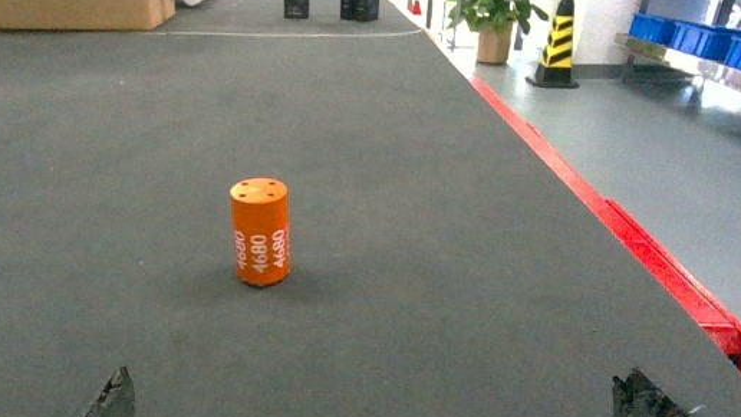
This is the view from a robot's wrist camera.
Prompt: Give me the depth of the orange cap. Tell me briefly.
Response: Depth: 43.4cm.

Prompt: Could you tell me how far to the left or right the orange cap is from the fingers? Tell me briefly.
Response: From here, 5.5cm to the left.

